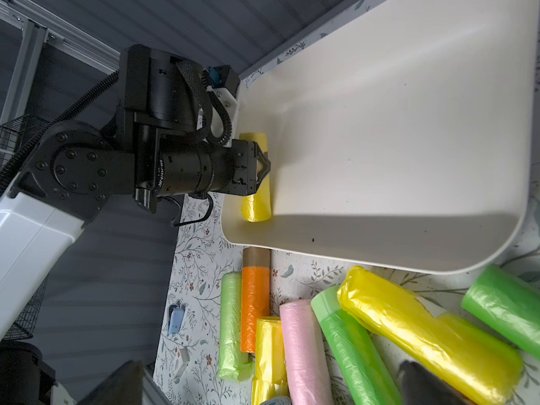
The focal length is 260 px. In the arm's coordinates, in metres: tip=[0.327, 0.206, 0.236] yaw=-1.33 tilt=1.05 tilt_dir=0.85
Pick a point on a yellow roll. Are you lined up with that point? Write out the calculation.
Yellow roll: pixel (473, 361)
Where the gripper would land if lowered vertically: (432, 348)
Gap right in the picture ≈ 0.026 m
Gap up in the picture ≈ -0.007 m
Picture right, in the arm's axes = (cos(yaw), sin(yaw)) = (cos(-1.33), sin(-1.33)) = (0.238, -0.971)
Picture up, in the arm's axes = (-sin(yaw), cos(yaw)) = (0.971, 0.238)
Move = gap right × picture right + gap up × picture up = 0.026 × (0.238, -0.971) + (-0.007) × (0.971, 0.238) = (-0.001, -0.027) m
Target = tip + move = (0.327, 0.206) + (-0.001, -0.027) = (0.326, 0.179) m
Length of the move = √((-0.001)² + (-0.027)²) = 0.027 m
Lined up (within 0.02 m)? 0.027 ≥ 0.02, so no
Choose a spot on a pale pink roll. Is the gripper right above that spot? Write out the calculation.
Pale pink roll: pixel (307, 374)
Where the gripper would land if lowered vertically: (432, 348)
Gap right in the picture ≈ -0.136 m
Gap up in the picture ≈ -0.034 m
Picture right, in the arm's axes = (cos(yaw), sin(yaw)) = (cos(-1.33), sin(-1.33)) = (0.238, -0.971)
Picture up, in the arm's axes = (-sin(yaw), cos(yaw)) = (0.971, 0.238)
Move = gap right × picture right + gap up × picture up = -0.136 × (0.238, -0.971) + (-0.034) × (0.971, 0.238) = (-0.065, 0.124) m
Target = tip + move = (0.327, 0.206) + (-0.065, 0.124) = (0.262, 0.330) m
Length of the move = √((-0.065)² + 0.124²) = 0.140 m
Lined up (within 0.02 m)? 0.140 ≥ 0.02, so no
